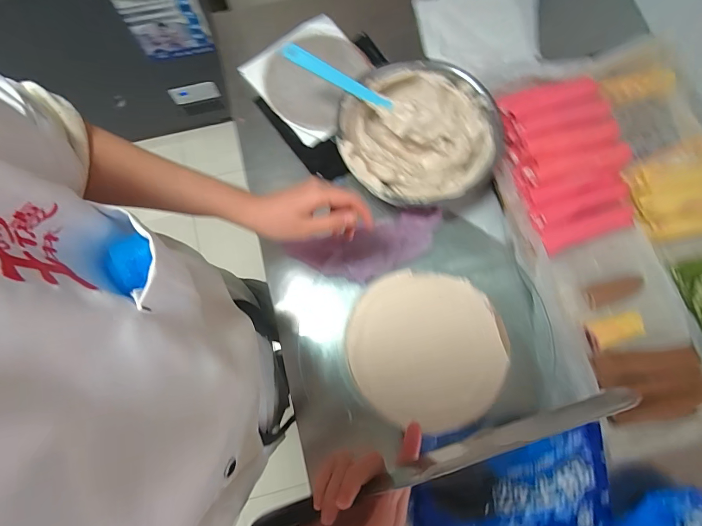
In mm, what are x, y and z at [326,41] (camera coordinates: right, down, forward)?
(-44, -402, 649)

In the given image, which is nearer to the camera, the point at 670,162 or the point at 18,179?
the point at 18,179

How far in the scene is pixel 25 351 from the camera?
0.161m

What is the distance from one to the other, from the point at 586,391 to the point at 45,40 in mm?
1458

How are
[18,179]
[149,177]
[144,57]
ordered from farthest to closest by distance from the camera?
[144,57] > [149,177] > [18,179]

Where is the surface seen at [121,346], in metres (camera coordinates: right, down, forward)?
(-0.130, 0.047, 0.202)

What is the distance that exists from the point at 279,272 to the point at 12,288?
40.0cm

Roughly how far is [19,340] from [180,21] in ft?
3.672

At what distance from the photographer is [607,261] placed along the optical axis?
560 millimetres

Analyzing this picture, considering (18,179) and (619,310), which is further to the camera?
(619,310)

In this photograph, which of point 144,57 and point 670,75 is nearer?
point 670,75

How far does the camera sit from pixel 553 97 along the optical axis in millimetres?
562

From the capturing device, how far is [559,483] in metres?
0.456

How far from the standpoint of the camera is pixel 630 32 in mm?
600

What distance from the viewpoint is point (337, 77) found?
516mm

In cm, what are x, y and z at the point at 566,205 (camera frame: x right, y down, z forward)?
(33.3, -8.9, 55.3)

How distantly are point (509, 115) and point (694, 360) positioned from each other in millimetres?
440

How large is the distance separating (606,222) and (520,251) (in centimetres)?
14.9

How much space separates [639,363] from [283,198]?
1.782 feet

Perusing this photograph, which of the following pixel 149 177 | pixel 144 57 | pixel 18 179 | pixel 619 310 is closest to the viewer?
pixel 18 179

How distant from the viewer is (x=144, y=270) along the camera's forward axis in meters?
0.226

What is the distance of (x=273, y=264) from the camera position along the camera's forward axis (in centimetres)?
55.8

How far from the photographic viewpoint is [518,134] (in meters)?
0.557
